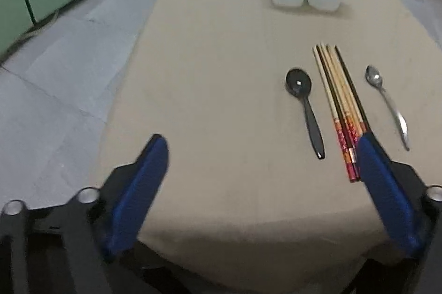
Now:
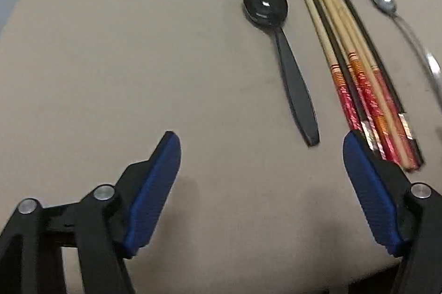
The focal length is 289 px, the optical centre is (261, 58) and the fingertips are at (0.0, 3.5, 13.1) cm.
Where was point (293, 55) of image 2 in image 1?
[313, 113]
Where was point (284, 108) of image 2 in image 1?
[307, 140]
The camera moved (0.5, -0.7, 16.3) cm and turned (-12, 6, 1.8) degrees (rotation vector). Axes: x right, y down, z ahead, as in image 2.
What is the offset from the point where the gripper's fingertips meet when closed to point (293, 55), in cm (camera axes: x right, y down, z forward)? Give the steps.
In image 1: (313, 113)
Lens distortion: too large to triangulate
Depth by eye ≈ 20.4 cm
Right of the camera = (x - centre x) * depth / focal length = (293 - 261) * 20.4 / 289 = 2.3 cm
Down from the camera = (y - centre y) * depth / focal length = (55 - 58) * 20.4 / 289 = -0.2 cm
Offset = (right, down, depth) - fingertips = (2.3, -0.2, 20.4) - (0.0, 3.5, 13.1) = (2.3, -3.7, 7.3) cm
Would closing now pinch that exact spot? no
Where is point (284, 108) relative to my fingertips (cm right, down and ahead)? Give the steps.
In image 1: (307, 140)
Lens distortion: too large to triangulate
Depth by eye ≈ 18.0 cm
Right of the camera = (x - centre x) * depth / focal length = (284 - 261) * 18.0 / 289 = 1.4 cm
Down from the camera = (y - centre y) * depth / focal length = (108 - 58) * 18.0 / 289 = 3.1 cm
Offset = (right, down, depth) - fingertips = (1.4, 3.1, 18.0) - (0.0, 3.5, 13.1) = (1.4, -0.4, 4.9) cm
Would closing now pinch that exact spot? no
